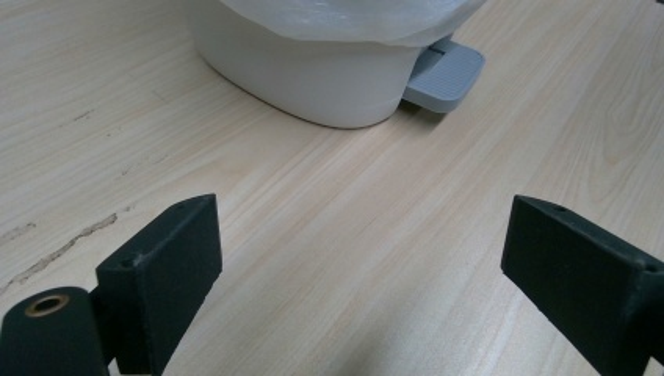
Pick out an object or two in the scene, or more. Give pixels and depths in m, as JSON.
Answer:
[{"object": "ribbed grey pedal", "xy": [448, 72], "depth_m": 0.225}]

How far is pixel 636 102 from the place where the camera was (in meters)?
0.274

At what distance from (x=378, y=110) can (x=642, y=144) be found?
199 mm

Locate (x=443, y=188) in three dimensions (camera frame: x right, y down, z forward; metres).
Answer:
(0.068, 0.000, 0.207)

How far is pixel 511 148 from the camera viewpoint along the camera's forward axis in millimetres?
232

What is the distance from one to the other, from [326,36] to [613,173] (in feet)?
0.694

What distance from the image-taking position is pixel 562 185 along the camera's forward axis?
21.6 cm

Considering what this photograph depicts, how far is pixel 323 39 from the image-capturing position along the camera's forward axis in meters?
0.158

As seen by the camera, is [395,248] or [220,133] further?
[220,133]

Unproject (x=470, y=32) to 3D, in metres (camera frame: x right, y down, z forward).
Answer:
(0.130, -0.147, 0.317)

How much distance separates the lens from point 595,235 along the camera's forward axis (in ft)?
0.232

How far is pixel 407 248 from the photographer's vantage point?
7.14 inches

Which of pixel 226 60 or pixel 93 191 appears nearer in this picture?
pixel 93 191

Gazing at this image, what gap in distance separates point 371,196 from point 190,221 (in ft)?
0.433

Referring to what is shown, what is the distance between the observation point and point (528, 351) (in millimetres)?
156

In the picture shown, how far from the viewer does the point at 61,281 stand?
155 mm

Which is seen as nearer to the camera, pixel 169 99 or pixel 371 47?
pixel 371 47

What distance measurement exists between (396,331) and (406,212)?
2.59 inches
